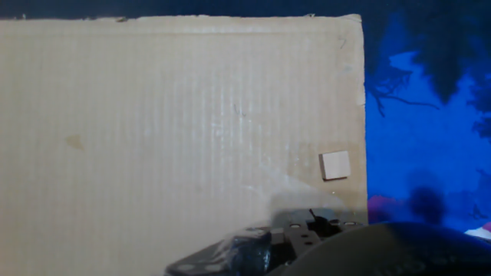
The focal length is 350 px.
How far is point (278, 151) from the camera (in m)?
0.29
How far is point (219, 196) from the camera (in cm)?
28.5
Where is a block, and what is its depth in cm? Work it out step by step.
Location: (334, 160)
Edge pixels: (320, 167), (349, 163)
Apparent size = sqrt((349 - 320)^2 + (167 - 163)^2) = 29 px
Actual size ≈ 2.2 cm
Depth = focal length * actual size / apparent size = 350 * 2.2 / 29 = 26.6 cm
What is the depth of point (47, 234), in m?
0.28
